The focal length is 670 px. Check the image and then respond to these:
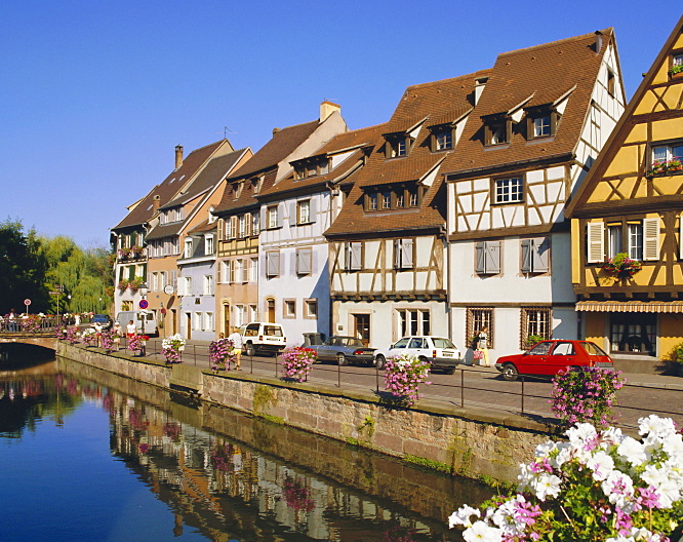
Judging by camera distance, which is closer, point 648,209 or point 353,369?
point 648,209

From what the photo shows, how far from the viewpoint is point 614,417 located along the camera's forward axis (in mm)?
12216

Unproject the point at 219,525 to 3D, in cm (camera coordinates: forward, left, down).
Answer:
(1307, 238, 499)

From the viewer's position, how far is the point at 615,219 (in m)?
23.3

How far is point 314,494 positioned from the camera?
14813mm

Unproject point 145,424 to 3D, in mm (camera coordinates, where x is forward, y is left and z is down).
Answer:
(24917, 7172, 5650)

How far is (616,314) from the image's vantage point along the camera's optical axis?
23.7 m

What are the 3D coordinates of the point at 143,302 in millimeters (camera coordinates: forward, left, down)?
(43620, 12497, 2047)

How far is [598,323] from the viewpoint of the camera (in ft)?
78.7

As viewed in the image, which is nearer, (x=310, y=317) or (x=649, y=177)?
(x=649, y=177)

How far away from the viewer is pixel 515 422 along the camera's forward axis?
12952 millimetres

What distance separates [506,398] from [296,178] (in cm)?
2622

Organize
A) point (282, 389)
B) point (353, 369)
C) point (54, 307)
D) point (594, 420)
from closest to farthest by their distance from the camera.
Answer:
1. point (594, 420)
2. point (282, 389)
3. point (353, 369)
4. point (54, 307)

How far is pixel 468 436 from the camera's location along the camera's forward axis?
14120 millimetres

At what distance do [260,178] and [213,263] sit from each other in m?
7.85

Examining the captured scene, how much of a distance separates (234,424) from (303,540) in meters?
11.6

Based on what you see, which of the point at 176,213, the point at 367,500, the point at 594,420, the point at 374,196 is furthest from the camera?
the point at 176,213

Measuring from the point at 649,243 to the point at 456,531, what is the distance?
1479 centimetres

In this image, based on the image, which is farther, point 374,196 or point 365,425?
point 374,196

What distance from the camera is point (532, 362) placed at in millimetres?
21019

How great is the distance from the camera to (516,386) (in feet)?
63.2

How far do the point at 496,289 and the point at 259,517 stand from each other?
16372 millimetres

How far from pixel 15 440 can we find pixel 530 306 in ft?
62.0
